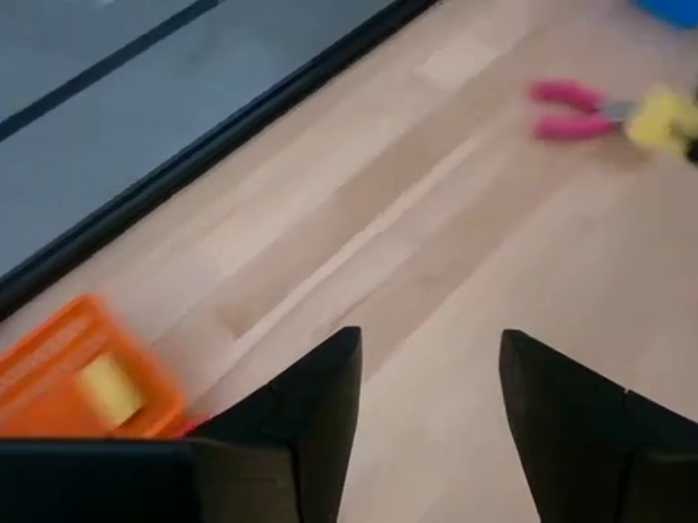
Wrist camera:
Input: Work out how far the orange tray located at (32, 385) is from the camera's viewpoint.
(a) 13.8 inches (b) 1.8 inches (c) 3.5 inches (d) 6.9 inches
Output: a
Input: how far is the orange tray located at (32, 385) from the spot at pixel (372, 115) in real life
(a) 28.0 inches (b) 14.1 inches
Output: b
Input: Please tell me the depth of the spot at pixel (70, 161) as seen from the camera.
(a) 15.7 inches (b) 30.7 inches (c) 8.0 inches (d) 60.1 inches
Output: d
